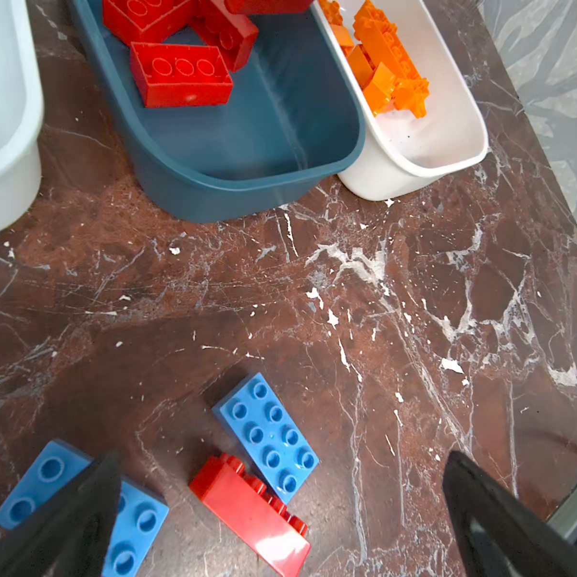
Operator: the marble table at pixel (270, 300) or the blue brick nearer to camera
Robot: The nearer one is the blue brick.
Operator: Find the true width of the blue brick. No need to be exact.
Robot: Looks like 3cm.
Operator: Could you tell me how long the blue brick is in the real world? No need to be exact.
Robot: 7cm.
